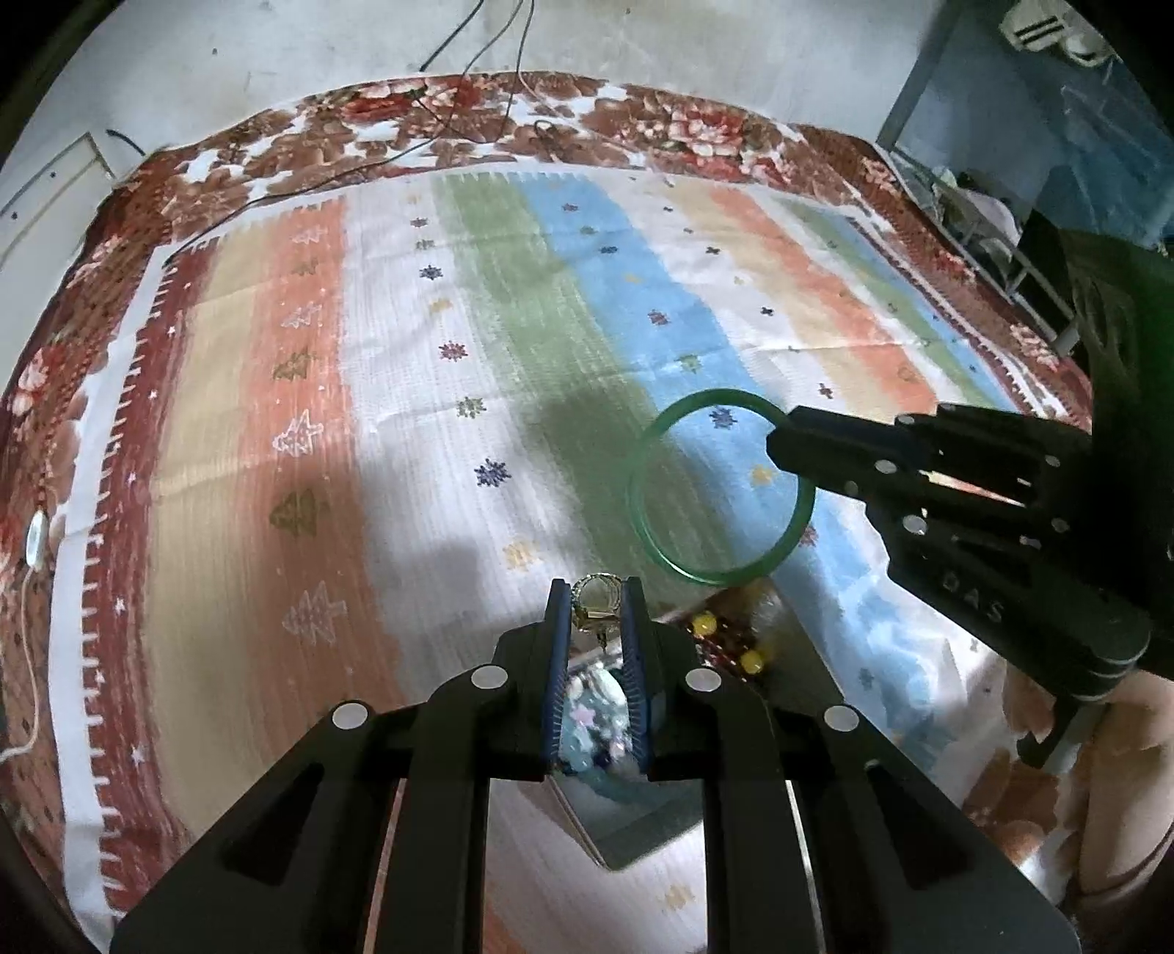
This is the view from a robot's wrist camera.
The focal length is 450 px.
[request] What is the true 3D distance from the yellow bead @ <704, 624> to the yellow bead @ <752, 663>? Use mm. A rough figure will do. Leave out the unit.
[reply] 38
